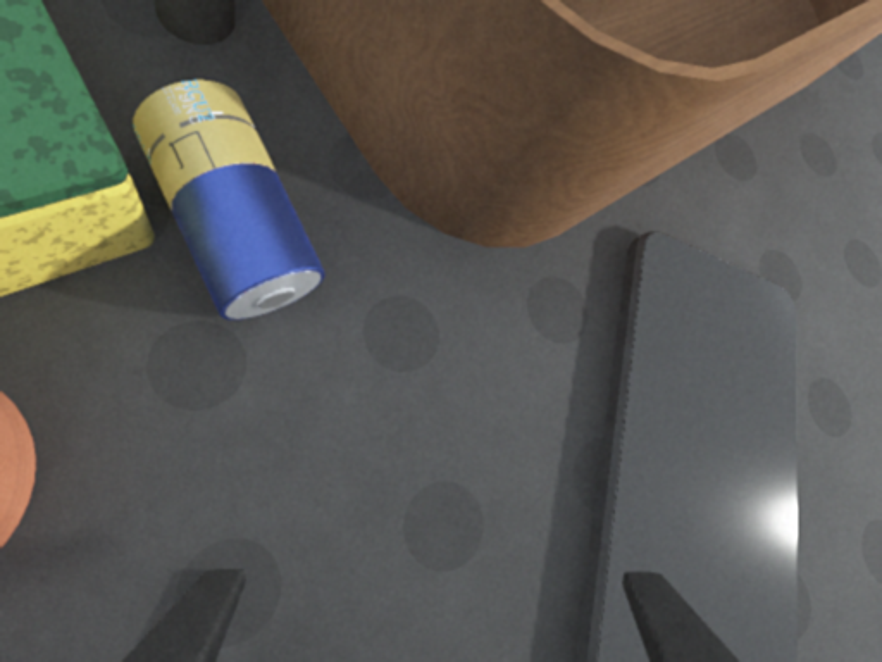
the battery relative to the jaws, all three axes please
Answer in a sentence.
Relative to the jaws and in their own frame, the battery is 1.8 inches left, 2.5 inches up and 1.7 inches forward.
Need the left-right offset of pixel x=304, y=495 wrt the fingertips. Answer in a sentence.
The left-right offset of pixel x=304, y=495 with respect to the end effector is 1.3 inches left.
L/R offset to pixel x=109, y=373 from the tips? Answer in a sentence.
To be in line with pixel x=109, y=373, the fingertips should slide 3.0 inches left.
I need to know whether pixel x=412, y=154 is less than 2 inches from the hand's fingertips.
No.
